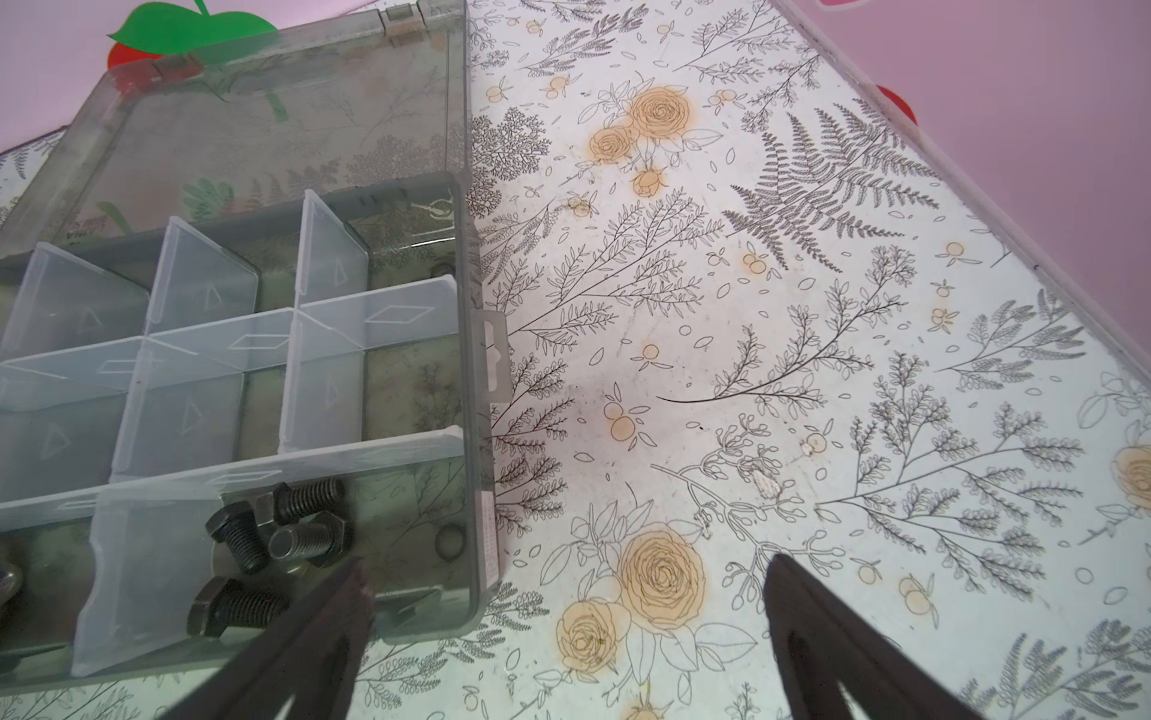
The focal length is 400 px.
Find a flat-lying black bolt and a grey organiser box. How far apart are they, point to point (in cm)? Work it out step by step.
Flat-lying black bolt: pixel (229, 526), depth ≈ 19.4 cm
Grey organiser box: pixel (253, 333), depth ≈ 19.9 cm
Gap in the image plane ≈ 8.7 cm
Depth gap = 19.9 - 19.4 = 0.5 cm
Straight-line distance = sqrt(gap in the image plane^2 + depth gap^2) = sqrt(8.7^2 + 0.5^2) = 8.7 cm
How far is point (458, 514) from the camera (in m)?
0.203
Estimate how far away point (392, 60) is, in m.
0.318
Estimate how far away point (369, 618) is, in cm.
9.7
